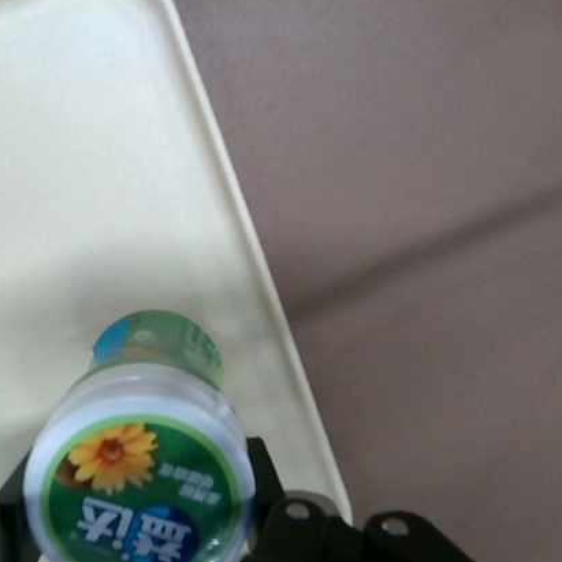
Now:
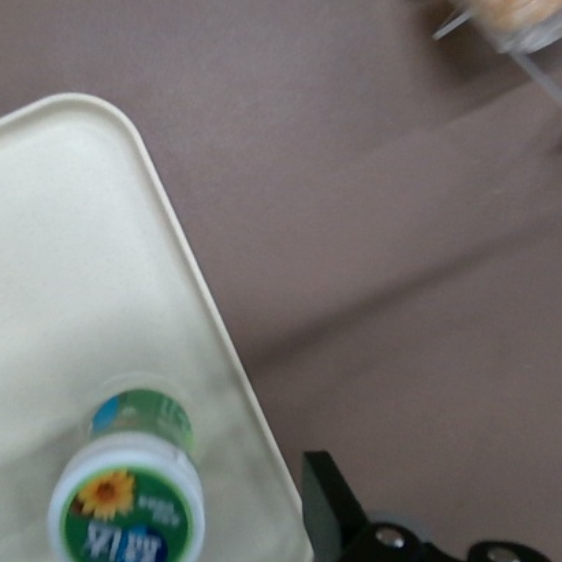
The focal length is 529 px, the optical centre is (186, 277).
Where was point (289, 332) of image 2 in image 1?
[343, 279]
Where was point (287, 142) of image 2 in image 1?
[367, 33]
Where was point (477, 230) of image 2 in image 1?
out of view
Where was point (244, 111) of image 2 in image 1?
out of view
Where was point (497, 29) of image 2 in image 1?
out of view
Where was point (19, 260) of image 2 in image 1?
[14, 167]
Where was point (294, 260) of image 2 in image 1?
[360, 189]
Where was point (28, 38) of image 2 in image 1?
out of view
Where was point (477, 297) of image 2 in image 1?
out of view
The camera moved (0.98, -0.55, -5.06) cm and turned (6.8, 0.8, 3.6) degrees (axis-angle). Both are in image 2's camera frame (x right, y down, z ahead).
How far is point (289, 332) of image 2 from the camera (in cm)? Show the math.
Same point in image 1: (343, 279)
Lens distortion: small
Corrected for the turn = (343, 279) rotated by (-6.8, -0.8, -3.6) degrees = (338, 332)
Shift in x = 338 − 289 = 49 px
Pixels from centre = 338 − 186 = 152 px
Depth = (focal length × move right − pixels from centre × move ahead) ÷ shift = (529 × 0.98 − 152 × (-5.06)) ÷ 49 = (518.42 − (-769.12)) ÷ 49 = 1287.54 ÷ 49 = 26.3 cm
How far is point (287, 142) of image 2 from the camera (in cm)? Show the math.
Same point in image 1: (367, 33)
Lens distortion: small
Corrected for the turn = (367, 33) rotated by (-6.8, -0.8, -3.6) degrees = (338, 96)
Shift in x = 338 − 287 = 51 px
Pixels from centre = 338 − 186 = 152 px
Depth = (focal length × move right − pixels from centre × move ahead) ÷ shift = (529 × 0.98 − 152 × (-5.06)) ÷ 51 = (518.42 − (-769.12)) ÷ 51 = 1287.54 ÷ 51 = 25.2 cm
